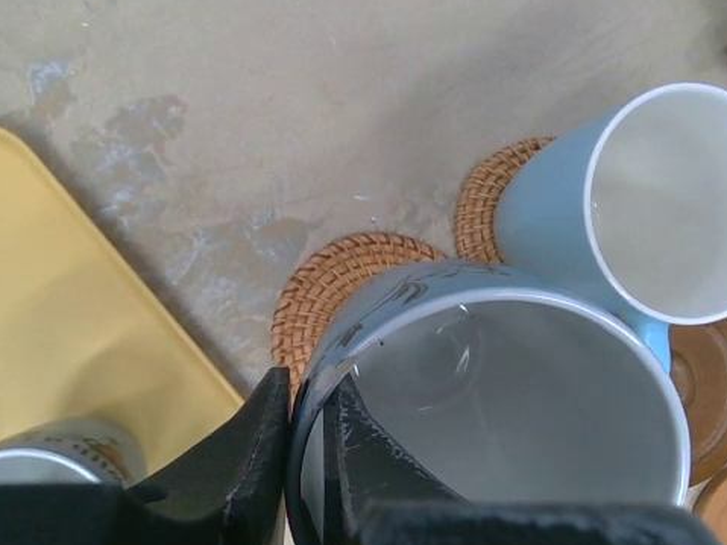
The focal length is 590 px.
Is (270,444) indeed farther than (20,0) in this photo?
No

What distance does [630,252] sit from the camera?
0.283 metres

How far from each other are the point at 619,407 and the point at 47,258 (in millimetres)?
246

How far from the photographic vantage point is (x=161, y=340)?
10.86 inches

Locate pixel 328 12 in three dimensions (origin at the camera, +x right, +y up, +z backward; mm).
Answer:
(-18, 130, -296)

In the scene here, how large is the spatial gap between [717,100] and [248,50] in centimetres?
20.3

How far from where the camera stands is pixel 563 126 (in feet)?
1.042

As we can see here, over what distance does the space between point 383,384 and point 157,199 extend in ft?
0.480

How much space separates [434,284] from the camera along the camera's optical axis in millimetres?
125

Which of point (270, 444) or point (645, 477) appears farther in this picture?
point (645, 477)

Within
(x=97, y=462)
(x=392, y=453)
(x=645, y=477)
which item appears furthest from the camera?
(x=97, y=462)

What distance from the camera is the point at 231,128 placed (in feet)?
0.939

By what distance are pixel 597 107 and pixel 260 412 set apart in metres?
0.282

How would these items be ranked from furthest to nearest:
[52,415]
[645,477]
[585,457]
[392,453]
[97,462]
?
[52,415] > [97,462] > [585,457] > [645,477] > [392,453]

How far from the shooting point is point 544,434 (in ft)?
0.555

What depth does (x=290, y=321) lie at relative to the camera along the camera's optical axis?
28.5 cm

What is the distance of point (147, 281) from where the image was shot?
0.278 metres

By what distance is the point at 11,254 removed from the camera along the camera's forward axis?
0.867 feet

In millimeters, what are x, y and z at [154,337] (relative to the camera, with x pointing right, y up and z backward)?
(-99, -31, -275)

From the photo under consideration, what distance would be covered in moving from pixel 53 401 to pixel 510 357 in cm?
20.8

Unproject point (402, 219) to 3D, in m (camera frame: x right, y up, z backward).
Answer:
(0.020, 0.027, -0.301)

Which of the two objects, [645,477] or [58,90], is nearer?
[645,477]

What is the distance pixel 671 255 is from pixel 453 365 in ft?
0.386
